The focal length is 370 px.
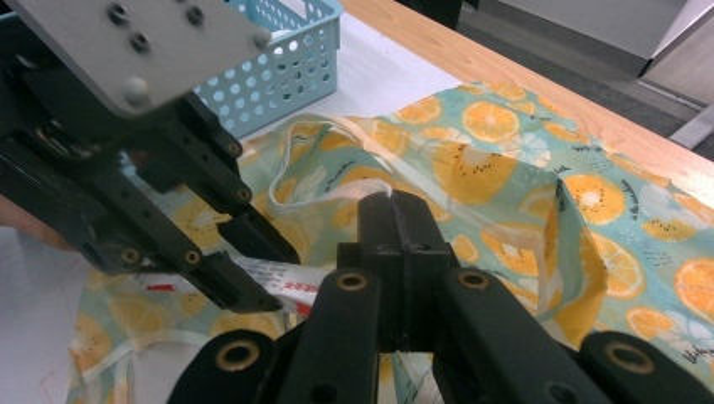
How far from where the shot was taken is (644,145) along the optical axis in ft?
1.125

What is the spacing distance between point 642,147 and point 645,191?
8.6 centimetres

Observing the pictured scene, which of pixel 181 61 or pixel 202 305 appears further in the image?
pixel 202 305

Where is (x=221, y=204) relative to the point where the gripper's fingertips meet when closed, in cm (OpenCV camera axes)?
(-7.4, -0.5, 6.4)

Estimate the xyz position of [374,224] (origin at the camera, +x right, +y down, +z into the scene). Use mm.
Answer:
(5, 6, 96)

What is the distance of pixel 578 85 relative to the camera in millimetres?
1365

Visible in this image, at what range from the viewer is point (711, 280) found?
9.57 inches

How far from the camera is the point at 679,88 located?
1319 mm

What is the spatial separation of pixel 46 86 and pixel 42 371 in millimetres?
215

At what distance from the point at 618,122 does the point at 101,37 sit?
0.427 meters

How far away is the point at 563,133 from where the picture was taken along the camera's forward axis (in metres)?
0.328

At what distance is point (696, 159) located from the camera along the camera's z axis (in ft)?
1.084

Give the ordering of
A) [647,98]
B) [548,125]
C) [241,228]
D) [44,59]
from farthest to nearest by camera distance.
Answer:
[647,98] > [548,125] > [241,228] > [44,59]

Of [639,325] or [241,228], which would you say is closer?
[241,228]

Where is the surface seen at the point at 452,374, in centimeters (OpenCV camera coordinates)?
(1.9, 3.4, 7.2)

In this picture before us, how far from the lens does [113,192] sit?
5.03 inches

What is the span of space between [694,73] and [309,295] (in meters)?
1.842

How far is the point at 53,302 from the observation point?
0.839 feet

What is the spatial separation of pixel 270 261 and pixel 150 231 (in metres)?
0.060

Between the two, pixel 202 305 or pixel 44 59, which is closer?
pixel 44 59

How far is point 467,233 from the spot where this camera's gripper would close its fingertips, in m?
0.169

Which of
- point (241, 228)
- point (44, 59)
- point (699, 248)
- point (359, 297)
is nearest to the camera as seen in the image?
point (359, 297)

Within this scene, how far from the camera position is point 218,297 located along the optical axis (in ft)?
0.531

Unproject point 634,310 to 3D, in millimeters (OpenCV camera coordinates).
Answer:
(178, 70, 233)

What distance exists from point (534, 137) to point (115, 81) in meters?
0.322

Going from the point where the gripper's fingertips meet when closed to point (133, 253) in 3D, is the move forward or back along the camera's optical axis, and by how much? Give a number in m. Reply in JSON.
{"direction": "forward", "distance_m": 0.021}

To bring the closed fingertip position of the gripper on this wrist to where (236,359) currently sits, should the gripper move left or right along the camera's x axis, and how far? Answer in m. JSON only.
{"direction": "left", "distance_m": 0.027}
